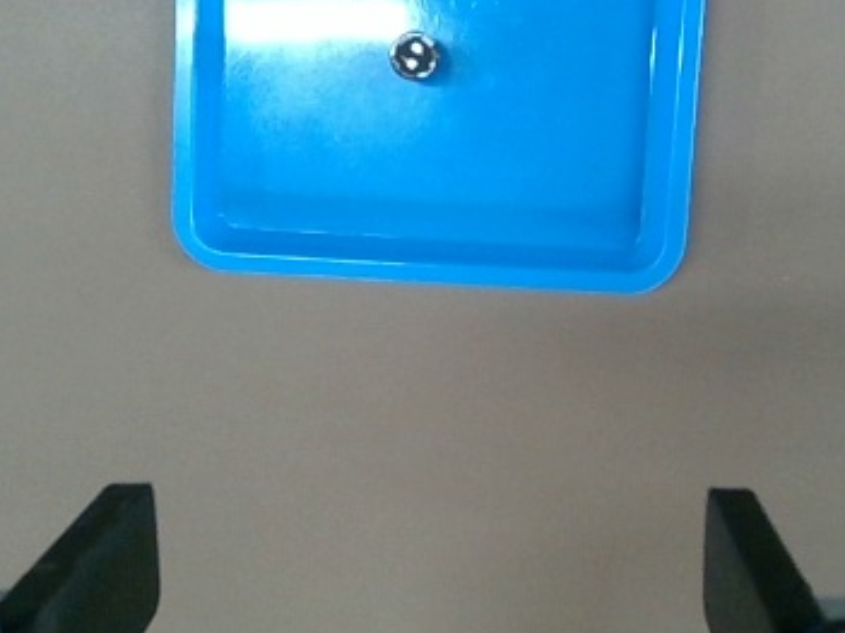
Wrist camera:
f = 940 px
1. Are my finger tips less than 110 cm off from the blue tray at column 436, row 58?
a: No b: Yes
b: Yes
